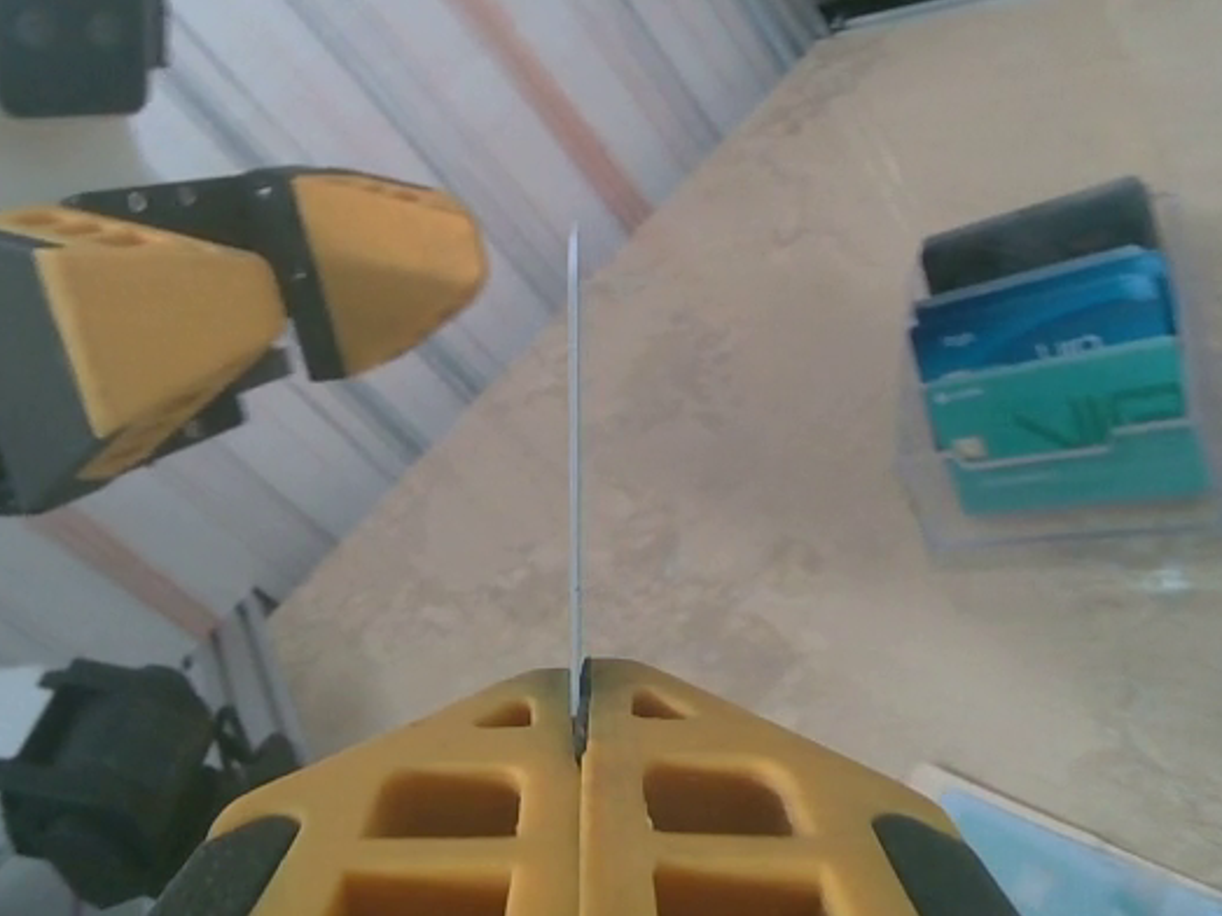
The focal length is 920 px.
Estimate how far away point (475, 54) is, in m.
0.78
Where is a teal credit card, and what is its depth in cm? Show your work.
Pixel: (1082, 431)
Endpoints: (1053, 360), (1080, 504)
Apparent span = sqrt((1080 - 1053)^2 + (504 - 360)^2) = 147 px
True span: about 5.6 cm
Distance = focal length * true span / apparent span = 920 * 5.6 / 147 = 35.0 cm
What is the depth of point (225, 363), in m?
0.17
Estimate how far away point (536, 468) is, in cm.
62.3
